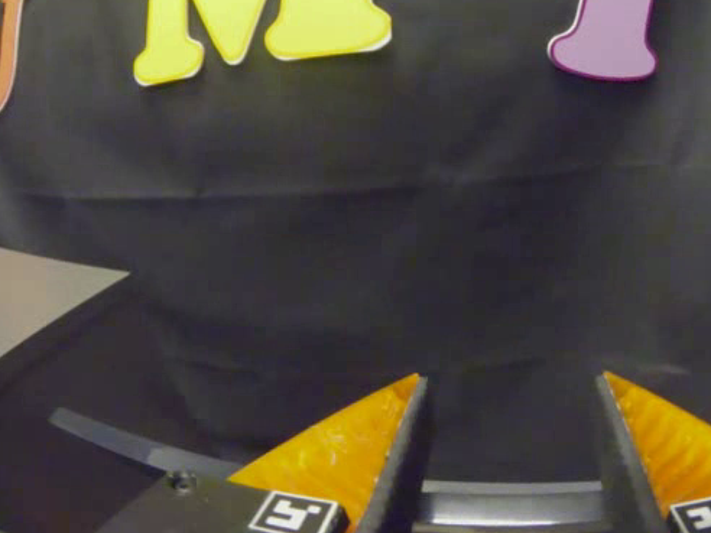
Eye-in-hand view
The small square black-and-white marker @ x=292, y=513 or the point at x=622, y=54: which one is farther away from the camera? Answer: the point at x=622, y=54
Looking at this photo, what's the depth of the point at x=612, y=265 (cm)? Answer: 55.0 centimeters
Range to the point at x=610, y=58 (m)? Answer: 0.429 meters
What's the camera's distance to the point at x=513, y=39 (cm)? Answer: 44.6 centimeters
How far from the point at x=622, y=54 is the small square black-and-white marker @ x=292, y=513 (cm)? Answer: 57.7 centimeters
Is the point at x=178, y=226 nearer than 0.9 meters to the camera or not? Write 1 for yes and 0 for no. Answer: 1
